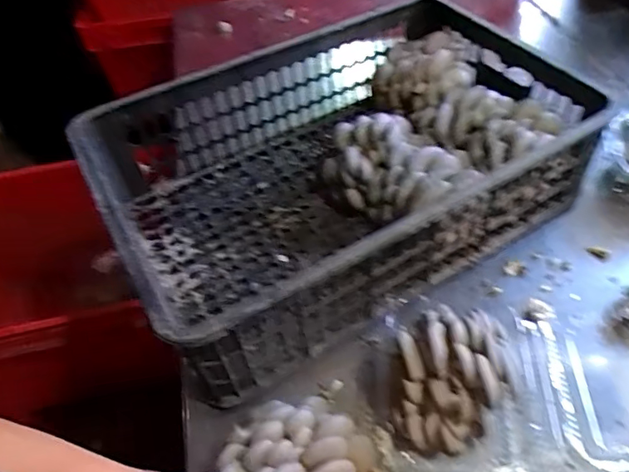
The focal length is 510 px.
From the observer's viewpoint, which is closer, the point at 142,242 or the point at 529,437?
the point at 529,437

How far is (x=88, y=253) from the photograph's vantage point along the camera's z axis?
1.228 m

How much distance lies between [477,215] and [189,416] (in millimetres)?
403

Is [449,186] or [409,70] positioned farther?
[409,70]

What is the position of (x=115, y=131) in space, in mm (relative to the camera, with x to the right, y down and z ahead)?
(-269, -142, 710)

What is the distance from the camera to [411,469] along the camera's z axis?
0.502 meters

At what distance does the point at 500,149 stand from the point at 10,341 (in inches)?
32.65

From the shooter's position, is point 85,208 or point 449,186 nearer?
point 449,186

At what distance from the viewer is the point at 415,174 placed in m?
0.642

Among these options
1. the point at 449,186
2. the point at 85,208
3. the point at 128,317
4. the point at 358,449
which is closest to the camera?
the point at 358,449

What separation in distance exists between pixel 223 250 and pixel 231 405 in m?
0.225

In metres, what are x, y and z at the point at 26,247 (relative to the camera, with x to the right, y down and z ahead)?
(-0.665, 0.026, 1.230)

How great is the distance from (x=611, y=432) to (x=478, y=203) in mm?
279

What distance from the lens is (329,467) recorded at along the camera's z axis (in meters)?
0.447

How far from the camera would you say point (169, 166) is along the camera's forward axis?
0.789 m

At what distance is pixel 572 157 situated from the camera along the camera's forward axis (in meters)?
0.622

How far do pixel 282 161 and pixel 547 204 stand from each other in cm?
40.6

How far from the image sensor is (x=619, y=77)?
2.818 ft

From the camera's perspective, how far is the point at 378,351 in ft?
1.948

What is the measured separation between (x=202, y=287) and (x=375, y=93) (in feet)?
1.358

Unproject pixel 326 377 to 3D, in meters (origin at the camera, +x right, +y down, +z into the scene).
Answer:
(0.015, 0.159, 0.574)

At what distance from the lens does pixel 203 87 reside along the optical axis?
0.725 meters

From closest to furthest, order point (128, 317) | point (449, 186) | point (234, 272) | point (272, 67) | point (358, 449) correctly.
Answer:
1. point (358, 449)
2. point (449, 186)
3. point (234, 272)
4. point (272, 67)
5. point (128, 317)
